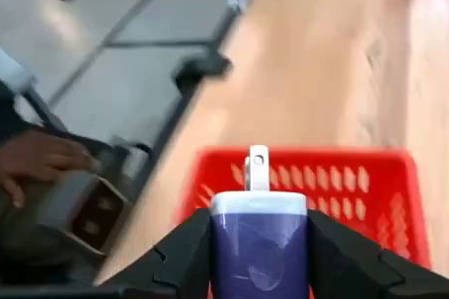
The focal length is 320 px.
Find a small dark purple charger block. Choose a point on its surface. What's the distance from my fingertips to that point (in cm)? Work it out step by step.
Where the fingertips would meet: pixel (255, 222), depth: about 10.9 cm
Small dark purple charger block: pixel (258, 256), depth: about 8.8 cm
Forward = object depth - fingertip depth = 8.8 - 10.9 = -2.1 cm
Right of the fingertips: about -0.1 cm
Down from the fingertips: about 0.6 cm
Total distance = sqrt(forward^2 + right^2 + down^2) = sqrt((-2.1)^2 + (-0.1)^2 + 0.6^2) = 2.2 cm
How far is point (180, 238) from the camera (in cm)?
8.1
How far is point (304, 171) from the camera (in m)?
0.171
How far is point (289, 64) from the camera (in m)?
0.295
